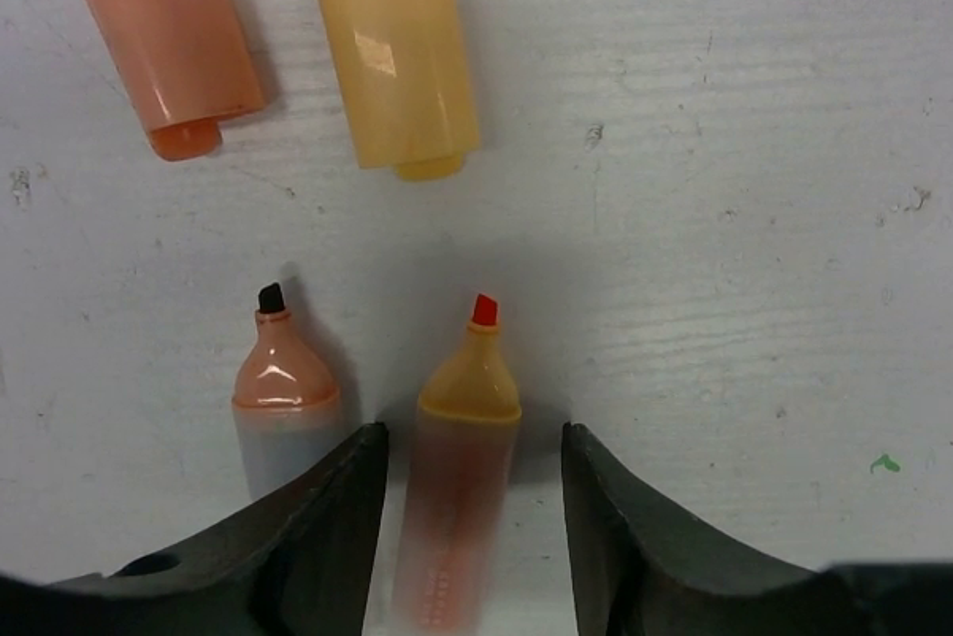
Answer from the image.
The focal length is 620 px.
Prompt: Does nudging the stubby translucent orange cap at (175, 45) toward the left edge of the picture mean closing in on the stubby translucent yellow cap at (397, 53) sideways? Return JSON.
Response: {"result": "no"}

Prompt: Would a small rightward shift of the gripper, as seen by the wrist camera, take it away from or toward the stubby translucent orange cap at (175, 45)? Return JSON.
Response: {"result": "away from"}

